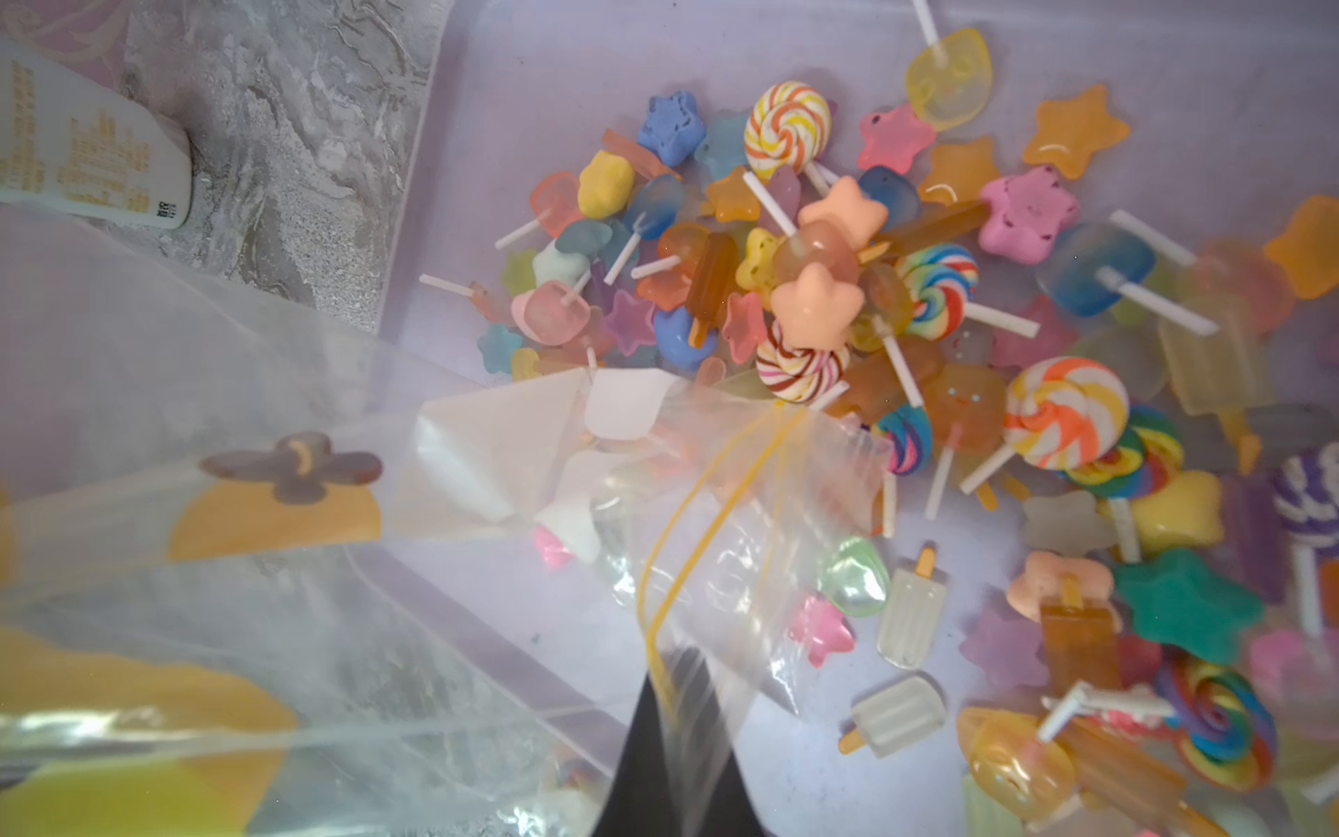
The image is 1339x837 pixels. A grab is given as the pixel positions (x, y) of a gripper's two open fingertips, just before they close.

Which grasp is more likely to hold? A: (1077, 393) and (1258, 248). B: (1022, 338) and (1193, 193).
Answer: A

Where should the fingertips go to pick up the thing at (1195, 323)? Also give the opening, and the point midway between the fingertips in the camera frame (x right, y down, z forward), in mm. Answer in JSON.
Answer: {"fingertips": [[1055, 282], [1262, 348]], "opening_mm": 43, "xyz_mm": [116, -21, 112]}

